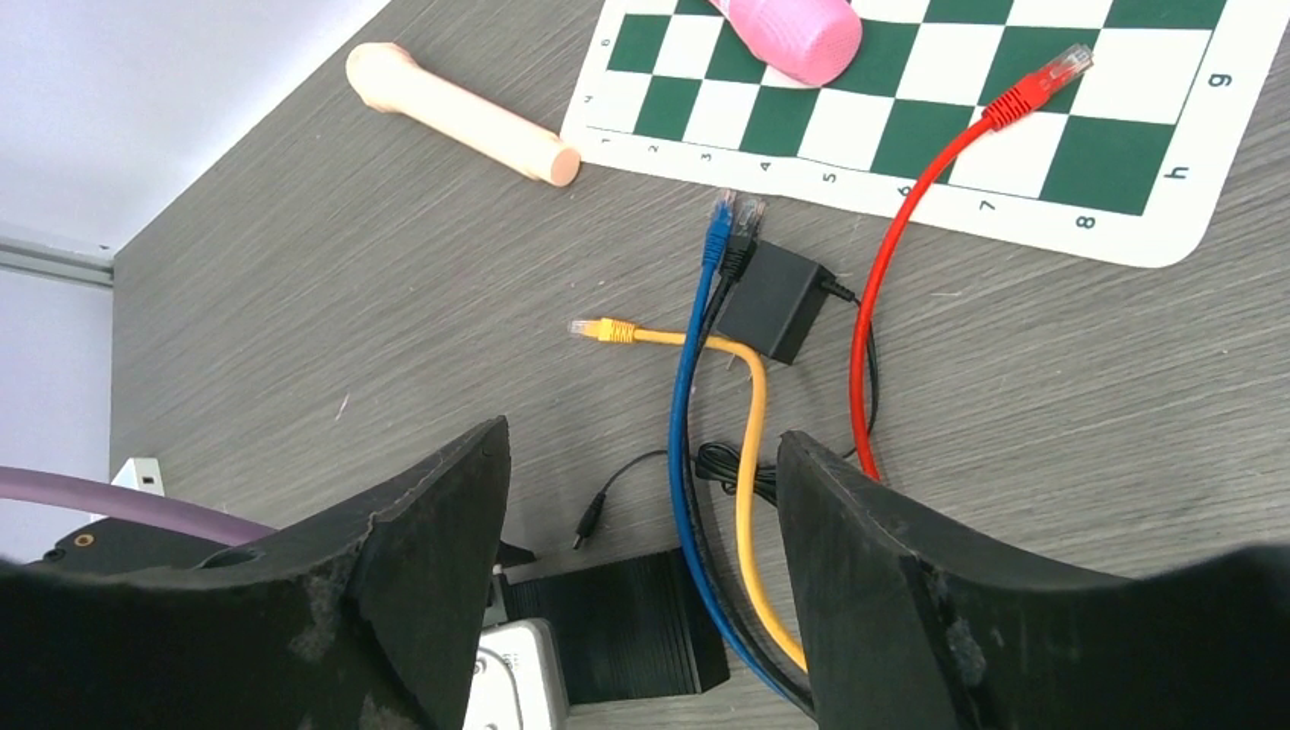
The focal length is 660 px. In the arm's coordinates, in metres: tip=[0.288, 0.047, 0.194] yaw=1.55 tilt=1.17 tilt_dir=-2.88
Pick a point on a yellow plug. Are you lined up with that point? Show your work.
Yellow plug: at (606, 330)
Where the gripper would land if lowered vertically: (863, 473)
Offset right in the picture ~ -0.134 m
Offset up in the picture ~ 0.081 m
Picture right, in the arm's axes = (cos(yaw), sin(yaw)) = (cos(1.55), sin(1.55)) = (0.021, 1.000)
Picture up, in the arm's axes = (-sin(yaw), cos(yaw)) = (-1.000, 0.021)
Move = offset right * picture right + offset up * picture up = -0.134 * (0.021, 1.000) + 0.081 * (-1.000, 0.021) = (-0.084, -0.132) m
Target = tip + move = (0.288, 0.047) + (-0.084, -0.132) = (0.204, -0.085) m
Length of the move = sqrt((-0.084)**2 + (-0.132)**2) = 0.156 m
Lined up (within 0.02 m)? 0.156 >= 0.02, so no
